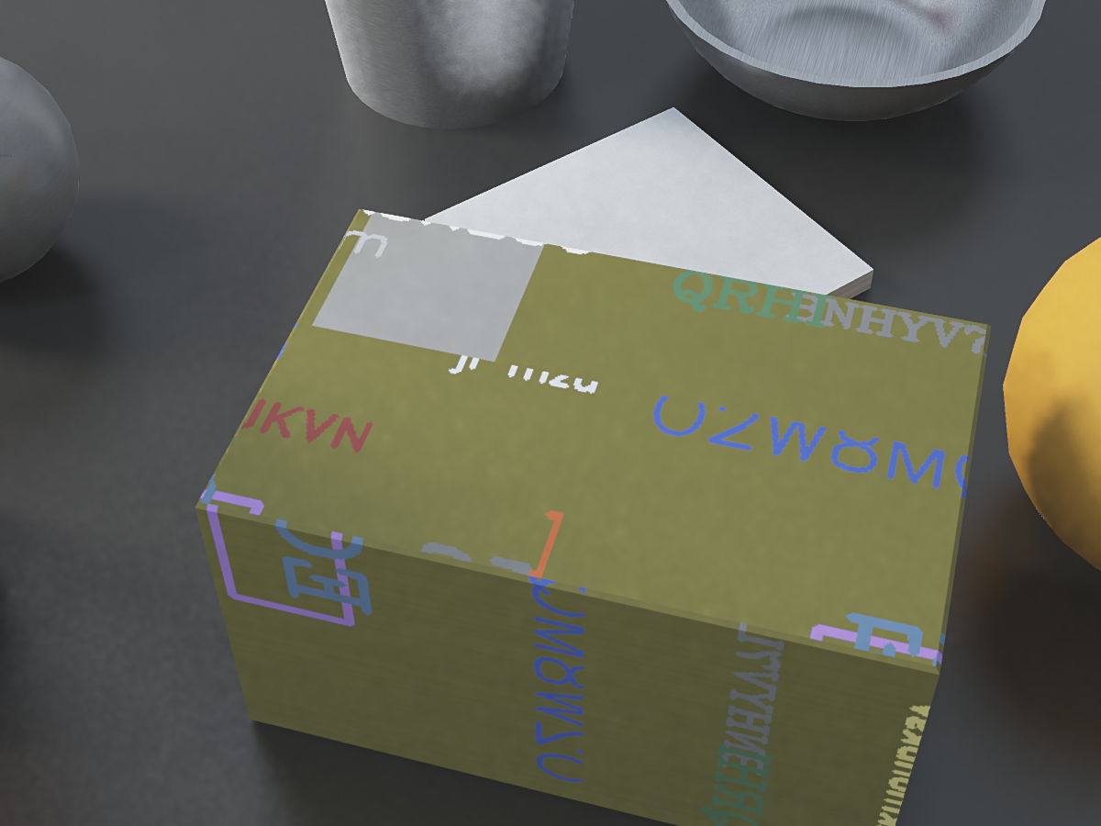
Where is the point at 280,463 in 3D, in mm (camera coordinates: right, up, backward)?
(-45, -9, -278)

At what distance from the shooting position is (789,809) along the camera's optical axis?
290mm

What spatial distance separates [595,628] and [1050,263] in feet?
0.643

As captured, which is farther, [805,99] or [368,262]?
[805,99]

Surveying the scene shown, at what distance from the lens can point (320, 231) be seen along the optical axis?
0.418 meters

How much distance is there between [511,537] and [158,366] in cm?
14.9

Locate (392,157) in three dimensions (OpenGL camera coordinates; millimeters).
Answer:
(-42, 67, -437)

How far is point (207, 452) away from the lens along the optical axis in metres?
0.368

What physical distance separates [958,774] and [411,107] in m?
0.227

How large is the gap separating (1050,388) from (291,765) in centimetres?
16.0

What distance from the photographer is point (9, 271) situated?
0.388 m

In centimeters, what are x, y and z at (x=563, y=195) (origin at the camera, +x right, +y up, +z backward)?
(0.3, 5.5, -41.7)

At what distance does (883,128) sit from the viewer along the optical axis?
444 millimetres

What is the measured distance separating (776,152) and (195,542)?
187 mm

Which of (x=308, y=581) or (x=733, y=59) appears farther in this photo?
(x=733, y=59)

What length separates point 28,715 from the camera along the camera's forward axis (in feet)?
1.058

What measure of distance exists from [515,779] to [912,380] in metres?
0.103

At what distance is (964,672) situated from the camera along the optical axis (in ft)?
1.075

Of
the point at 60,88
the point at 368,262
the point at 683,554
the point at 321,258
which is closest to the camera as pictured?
the point at 683,554

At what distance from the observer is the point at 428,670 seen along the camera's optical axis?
0.950 feet

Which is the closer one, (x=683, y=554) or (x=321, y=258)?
(x=683, y=554)

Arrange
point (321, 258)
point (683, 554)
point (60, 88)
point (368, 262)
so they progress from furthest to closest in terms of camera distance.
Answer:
point (60, 88)
point (321, 258)
point (368, 262)
point (683, 554)

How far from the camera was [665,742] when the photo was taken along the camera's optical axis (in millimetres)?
285
